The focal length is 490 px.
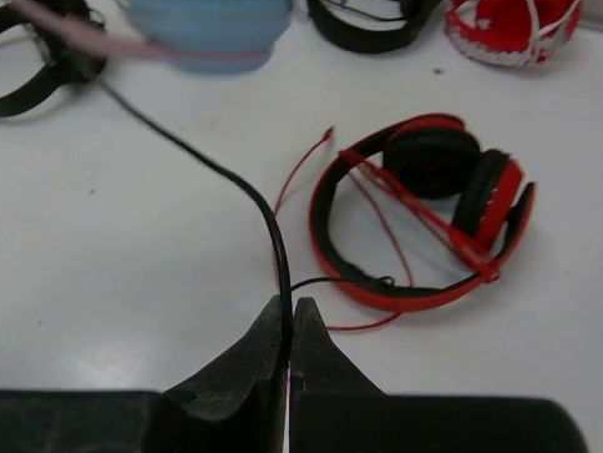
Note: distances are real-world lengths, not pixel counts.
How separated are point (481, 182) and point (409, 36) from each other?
26.8cm

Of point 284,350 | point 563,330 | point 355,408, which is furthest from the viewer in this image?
point 563,330

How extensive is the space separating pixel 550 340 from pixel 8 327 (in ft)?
1.471

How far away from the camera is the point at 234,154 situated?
50.2 centimetres

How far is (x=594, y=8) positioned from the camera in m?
0.618

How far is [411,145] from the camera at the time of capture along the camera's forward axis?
405mm

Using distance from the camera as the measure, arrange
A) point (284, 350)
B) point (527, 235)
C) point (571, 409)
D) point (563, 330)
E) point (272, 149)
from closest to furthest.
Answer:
point (284, 350) → point (571, 409) → point (563, 330) → point (527, 235) → point (272, 149)

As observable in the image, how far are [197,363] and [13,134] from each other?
333 millimetres

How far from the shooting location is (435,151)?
40.3 centimetres

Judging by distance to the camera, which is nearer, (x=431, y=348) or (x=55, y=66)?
(x=431, y=348)

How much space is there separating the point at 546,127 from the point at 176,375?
44.1 centimetres

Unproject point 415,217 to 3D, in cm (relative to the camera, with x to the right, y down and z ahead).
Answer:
(10.7, -0.8, 45.6)

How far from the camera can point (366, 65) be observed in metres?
0.570

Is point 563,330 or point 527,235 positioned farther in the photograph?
point 527,235

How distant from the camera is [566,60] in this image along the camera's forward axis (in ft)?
1.871

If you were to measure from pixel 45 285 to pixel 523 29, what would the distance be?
1.779 ft

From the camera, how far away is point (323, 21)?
1.898 feet

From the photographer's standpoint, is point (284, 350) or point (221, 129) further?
point (221, 129)

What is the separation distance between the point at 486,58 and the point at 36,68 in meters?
0.517

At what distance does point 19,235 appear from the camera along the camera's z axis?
1.494 feet

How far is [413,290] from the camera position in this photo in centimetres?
37.8

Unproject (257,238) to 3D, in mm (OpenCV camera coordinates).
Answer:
(-40, 12, 448)

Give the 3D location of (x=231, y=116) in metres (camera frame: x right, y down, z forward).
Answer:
(-0.075, -0.117, 0.531)
